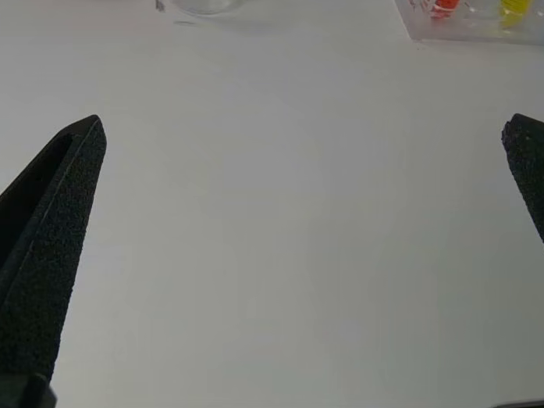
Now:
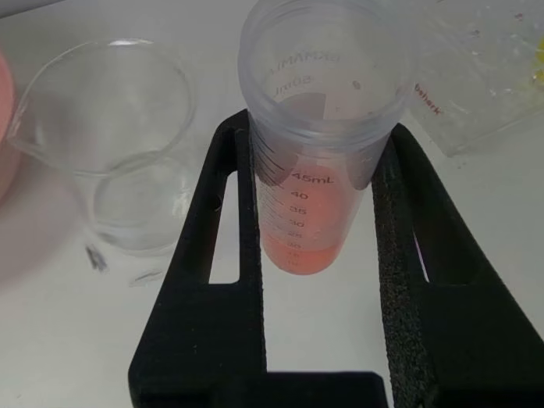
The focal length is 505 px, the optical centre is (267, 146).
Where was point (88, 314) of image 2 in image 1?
[141, 27]
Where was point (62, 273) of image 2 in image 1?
[134, 4]
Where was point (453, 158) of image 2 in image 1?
[417, 43]
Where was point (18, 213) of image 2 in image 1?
out of view
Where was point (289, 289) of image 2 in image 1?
[270, 60]
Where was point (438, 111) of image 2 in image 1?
[419, 15]
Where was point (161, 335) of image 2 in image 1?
on the gripper
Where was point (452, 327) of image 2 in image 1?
on the gripper
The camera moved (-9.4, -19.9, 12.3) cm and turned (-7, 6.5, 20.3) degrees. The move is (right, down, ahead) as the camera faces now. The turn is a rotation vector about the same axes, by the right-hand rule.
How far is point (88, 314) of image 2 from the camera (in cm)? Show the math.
Same point in image 1: (141, 27)
Lens distortion: small
Corrected for the turn = (141, 27) rotated by (7, -6.5, -20.3) degrees = (26, 21)
Parallax in y = 21 - 314 = -293 px
Pixels from centre = 21 - 146 = -125 px
Depth = (focal length * move down - pixels from centre * move ahead) / parallax = (505 * (-19.9) - (-125) * 12.3) / (-293) = (-10049.5 - (-1537.5)) / (-293) = -8512 / (-293) = 29.1 cm
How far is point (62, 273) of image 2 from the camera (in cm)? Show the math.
Same point in image 1: (134, 4)
Lens distortion: small
Corrected for the turn = (134, 4) rotated by (7, -6.5, -20.3) degrees = (9, -1)
Parallax in y = -1 - 273 = -274 px
Pixels from centre = -1 - 146 = -147 px
Depth = (focal length * move down - pixels from centre * move ahead) / parallax = (505 * (-19.9) - (-147) * 12.3) / (-274) = (-10049.5 - (-1808.1)) / (-274) = -8241.4 / (-274) = 30.1 cm
